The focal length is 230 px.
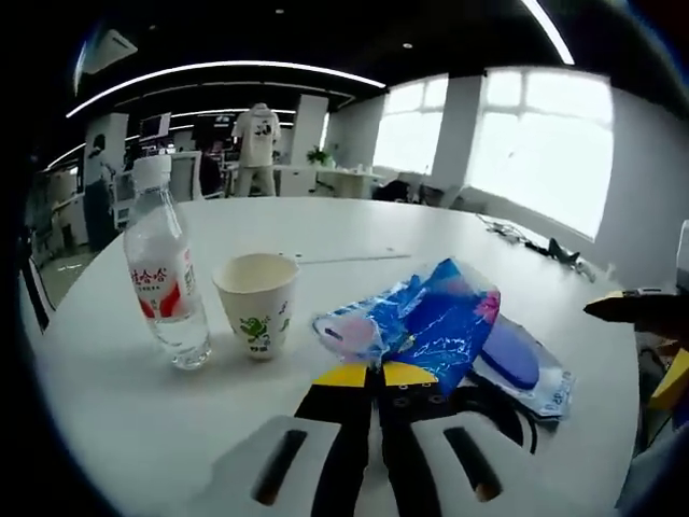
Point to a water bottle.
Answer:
(162,283)

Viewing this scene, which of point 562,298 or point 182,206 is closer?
point 562,298

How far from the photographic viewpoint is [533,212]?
181.9 cm

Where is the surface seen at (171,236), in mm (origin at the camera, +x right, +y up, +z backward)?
(-131, 20, -111)

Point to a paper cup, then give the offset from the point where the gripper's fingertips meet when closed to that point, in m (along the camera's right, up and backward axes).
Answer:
(255,303), offset (-0.079, 0.023, -0.027)

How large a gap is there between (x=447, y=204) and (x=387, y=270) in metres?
1.553

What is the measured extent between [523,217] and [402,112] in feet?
9.338

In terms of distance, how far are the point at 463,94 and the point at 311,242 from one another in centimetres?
316.6

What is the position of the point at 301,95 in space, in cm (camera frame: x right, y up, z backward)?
(-153.3, 402.1, -411.5)

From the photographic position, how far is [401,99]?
131.95 inches

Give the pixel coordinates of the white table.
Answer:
(128, 408)

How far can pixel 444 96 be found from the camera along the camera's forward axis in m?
2.571

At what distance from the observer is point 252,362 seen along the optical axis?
178mm

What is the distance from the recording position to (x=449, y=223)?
0.887 meters

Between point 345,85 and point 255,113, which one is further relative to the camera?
point 345,85

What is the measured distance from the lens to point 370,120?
4168 millimetres

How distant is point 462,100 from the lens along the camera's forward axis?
2248 millimetres

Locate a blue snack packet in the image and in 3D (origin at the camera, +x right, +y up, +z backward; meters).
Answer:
(422, 322), at (0.038, -0.039, -0.150)

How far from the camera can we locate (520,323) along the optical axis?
301mm

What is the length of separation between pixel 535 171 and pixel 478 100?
1.181 metres

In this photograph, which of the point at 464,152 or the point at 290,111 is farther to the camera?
the point at 290,111
